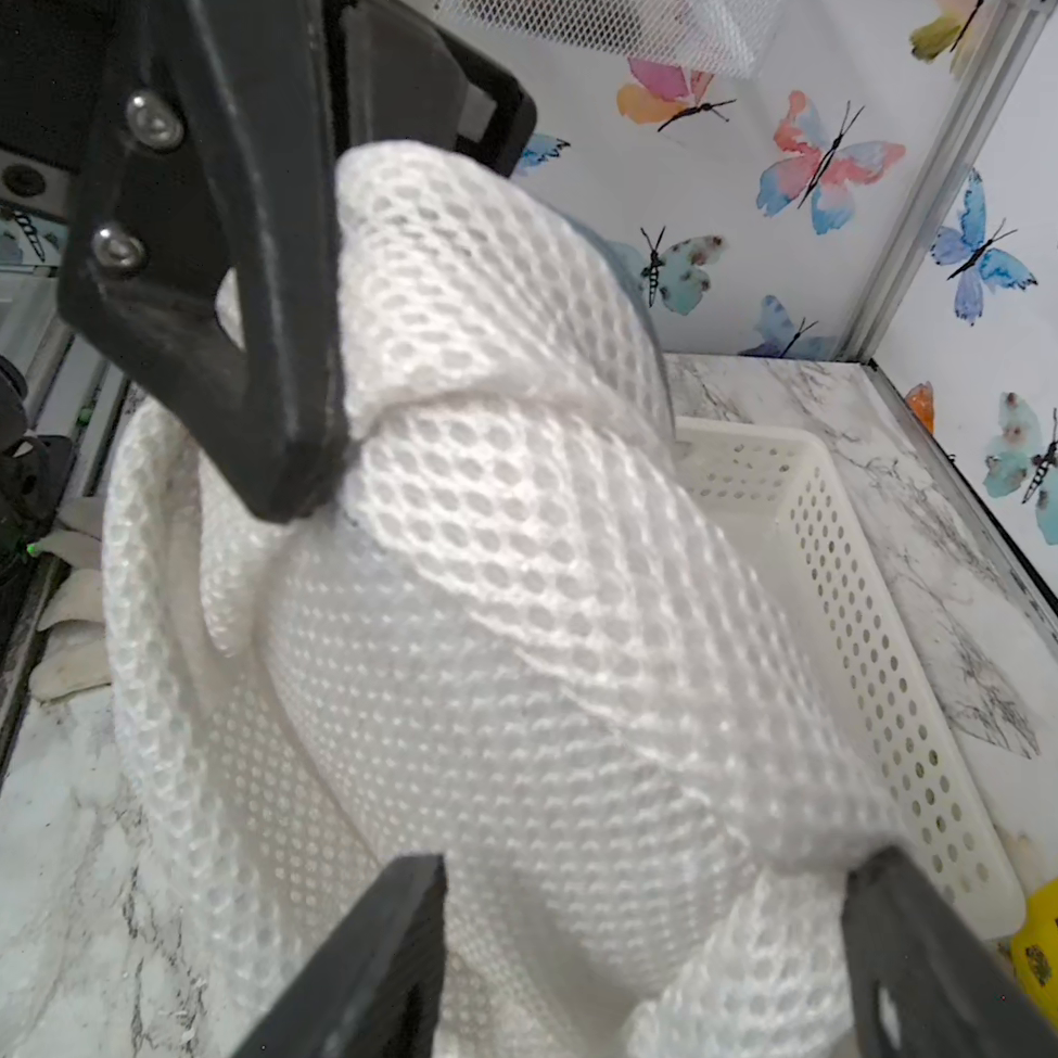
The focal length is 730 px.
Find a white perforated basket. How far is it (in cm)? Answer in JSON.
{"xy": [756, 474], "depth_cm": 59.2}
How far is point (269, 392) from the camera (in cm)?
7.8
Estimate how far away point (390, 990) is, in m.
0.077
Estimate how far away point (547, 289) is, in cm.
8.6
